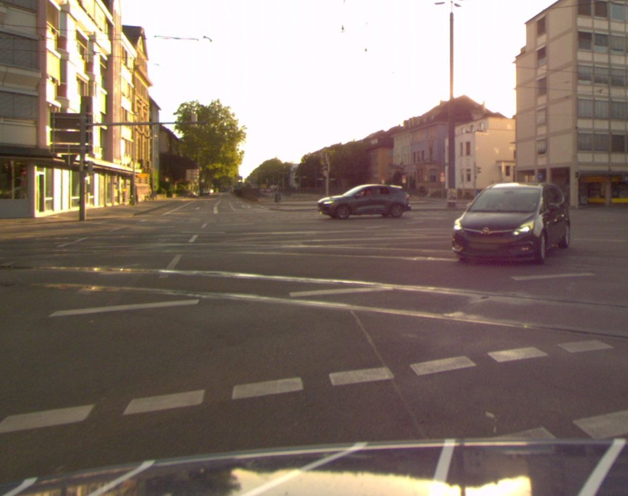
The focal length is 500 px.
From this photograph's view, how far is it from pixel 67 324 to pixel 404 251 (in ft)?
24.9

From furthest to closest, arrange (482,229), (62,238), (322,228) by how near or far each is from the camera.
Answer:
(322,228), (62,238), (482,229)

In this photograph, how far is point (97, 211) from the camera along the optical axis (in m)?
39.6

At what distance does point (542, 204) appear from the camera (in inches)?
396

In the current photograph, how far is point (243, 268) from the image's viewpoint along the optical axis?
35.5 ft

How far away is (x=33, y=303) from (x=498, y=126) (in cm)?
6474

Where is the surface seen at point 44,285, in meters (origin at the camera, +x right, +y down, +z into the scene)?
(-4.15, 0.53, 9.93)

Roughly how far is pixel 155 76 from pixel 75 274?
61.5 metres

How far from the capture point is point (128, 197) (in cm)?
5612

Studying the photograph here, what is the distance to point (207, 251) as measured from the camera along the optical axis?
13800mm

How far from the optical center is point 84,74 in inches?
1590

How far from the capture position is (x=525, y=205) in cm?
1171

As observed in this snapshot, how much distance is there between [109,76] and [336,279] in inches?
1782

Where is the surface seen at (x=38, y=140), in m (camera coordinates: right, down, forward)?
(-14.02, -6.07, 31.68)

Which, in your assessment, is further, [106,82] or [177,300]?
[106,82]

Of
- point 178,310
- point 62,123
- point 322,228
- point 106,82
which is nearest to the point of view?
point 178,310

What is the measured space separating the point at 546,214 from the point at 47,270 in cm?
1009

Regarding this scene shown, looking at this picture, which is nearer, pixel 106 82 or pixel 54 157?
pixel 54 157

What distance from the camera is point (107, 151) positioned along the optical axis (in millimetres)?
48778

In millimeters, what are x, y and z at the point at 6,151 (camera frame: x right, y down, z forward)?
(-14709, -5145, 30196)

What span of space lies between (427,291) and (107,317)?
4222mm

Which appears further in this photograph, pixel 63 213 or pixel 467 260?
pixel 63 213

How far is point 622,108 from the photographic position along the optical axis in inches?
1553
